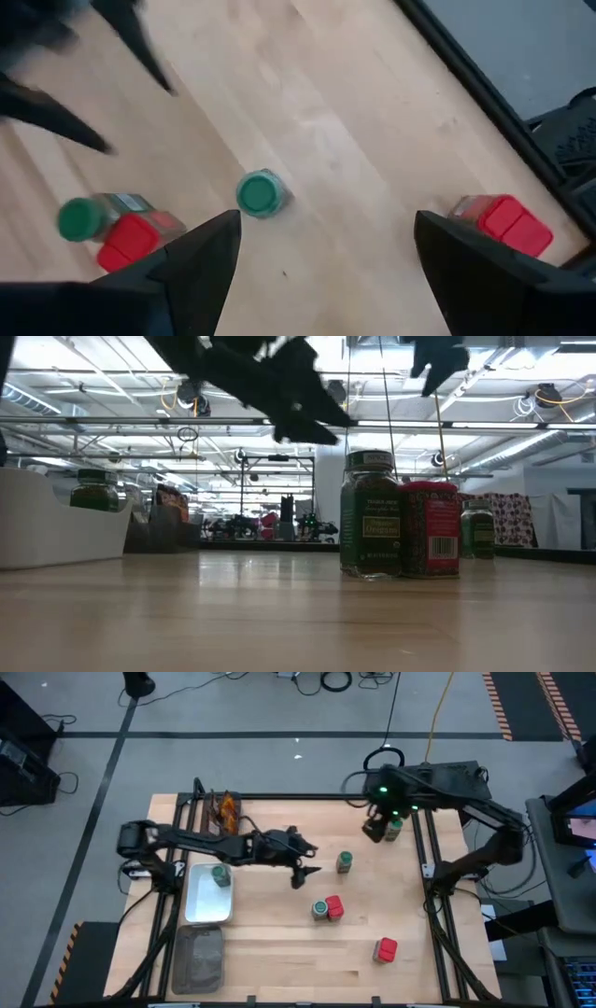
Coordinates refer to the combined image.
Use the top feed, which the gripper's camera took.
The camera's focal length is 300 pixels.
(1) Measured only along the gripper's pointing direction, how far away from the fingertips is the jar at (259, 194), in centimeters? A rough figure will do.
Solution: 17 centimeters.
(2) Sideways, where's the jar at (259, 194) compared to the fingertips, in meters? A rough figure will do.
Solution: 0.05 meters left.
